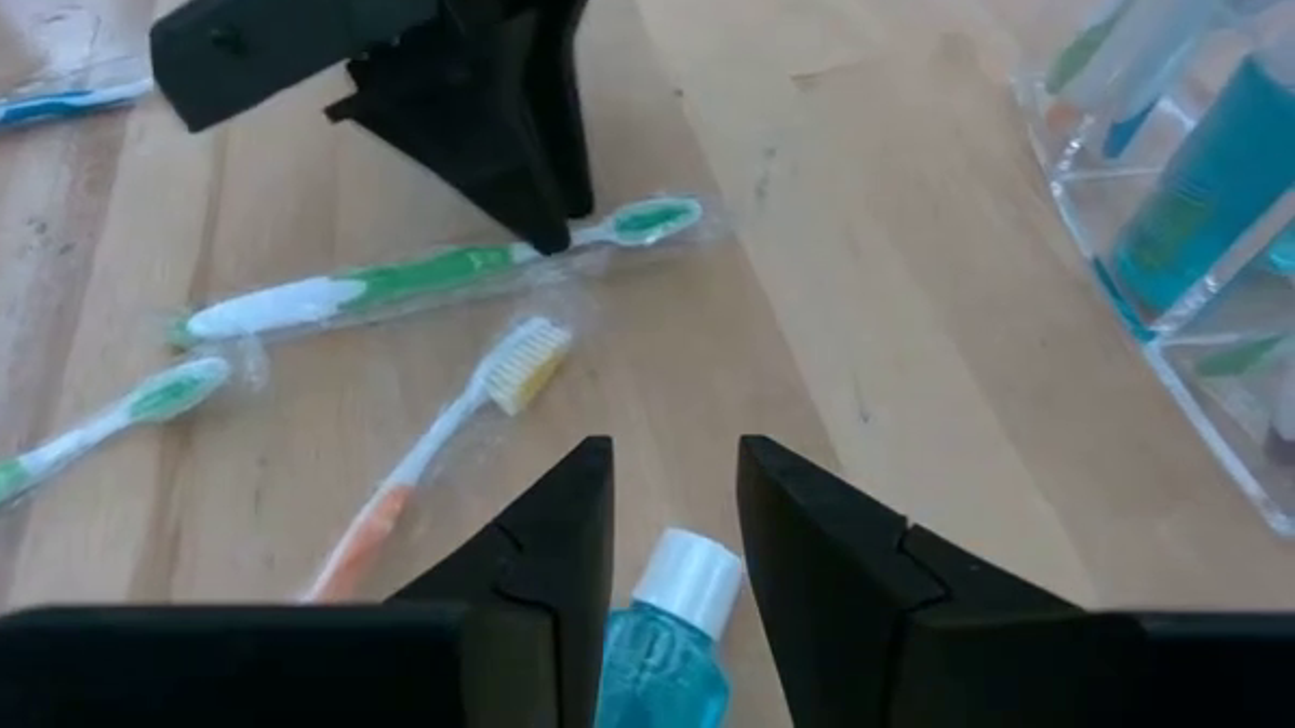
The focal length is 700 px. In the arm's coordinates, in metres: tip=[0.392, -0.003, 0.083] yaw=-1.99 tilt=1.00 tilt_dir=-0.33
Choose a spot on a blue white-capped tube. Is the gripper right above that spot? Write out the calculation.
Blue white-capped tube: pixel (666, 621)
Where the gripper would land: (686, 586)
Gap right in the picture ≈ -0.005 m
Gap up in the picture ≈ -0.008 m
Picture right, in the arm's axes = (cos(yaw), sin(yaw)) = (cos(-1.99), sin(-1.99)) = (-0.407, -0.913)
Picture up, in the arm's axes = (-sin(yaw), cos(yaw)) = (0.913, -0.407)
Move = gap right × picture right + gap up × picture up = -0.005 × (-0.407, -0.913) + (-0.008) × (0.913, -0.407) = (-0.005, 0.008) m
New position = tip + move = (0.392, -0.003) + (-0.005, 0.008) = (0.387, 0.005) m
Length of the move = √((-0.005)² + 0.008²) = 0.009 m
Lined up (within 0.02 m)? 0.009 < 0.02, so yes
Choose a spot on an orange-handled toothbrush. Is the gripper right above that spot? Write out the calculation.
Orange-handled toothbrush: pixel (431, 452)
Where the gripper would land: (686, 586)
Gap right in the picture ≈ -0.072 m
Gap up in the picture ≈ 0.044 m
Picture right, in the arm's axes = (cos(yaw), sin(yaw)) = (cos(-1.99), sin(-1.99)) = (-0.407, -0.913)
Picture up, in the arm's axes = (-sin(yaw), cos(yaw)) = (0.913, -0.407)
Move = gap right × picture right + gap up × picture up = -0.072 × (-0.407, -0.913) + 0.044 × (0.913, -0.407) = (0.069, 0.048) m
New position = tip + move = (0.392, -0.003) + (0.069, 0.048) = (0.461, 0.045) m
Length of the move = √(0.069² + 0.048²) = 0.084 m
Lined up (within 0.02 m)? 0.084 ≥ 0.02, so no
